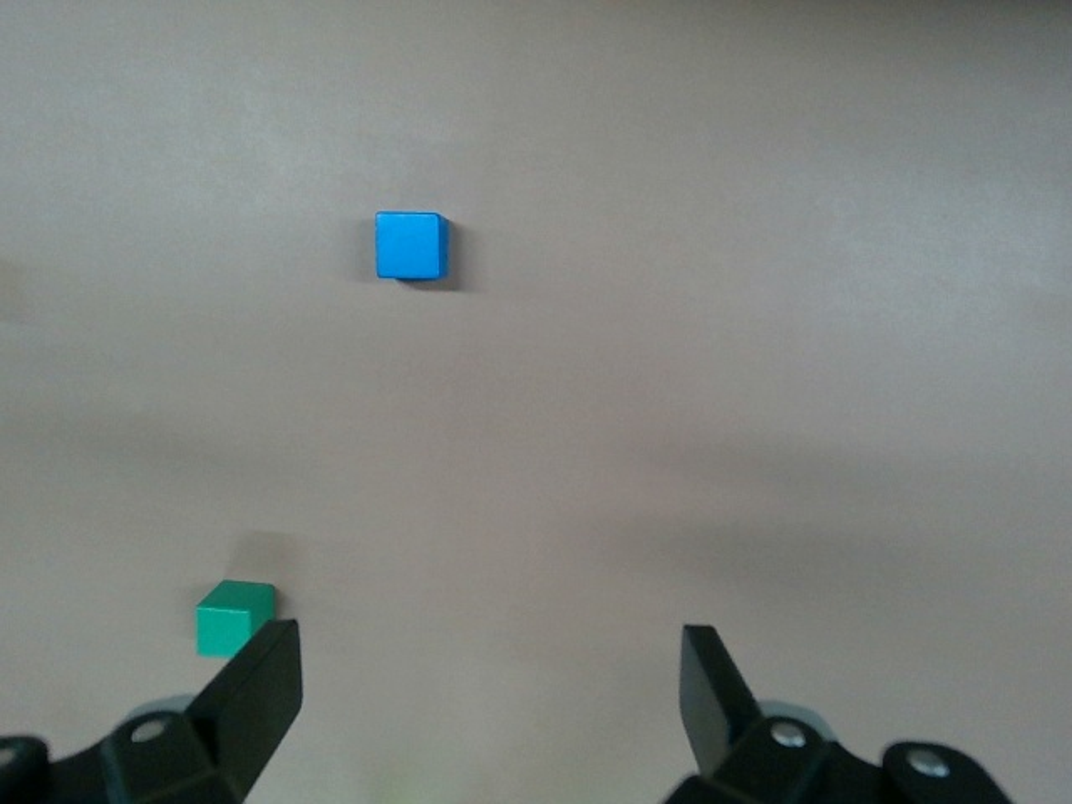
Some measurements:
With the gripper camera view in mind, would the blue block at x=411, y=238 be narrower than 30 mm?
No

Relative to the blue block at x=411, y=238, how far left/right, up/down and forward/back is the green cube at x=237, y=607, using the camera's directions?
Left: 170 mm, down: 307 mm, forward: 75 mm

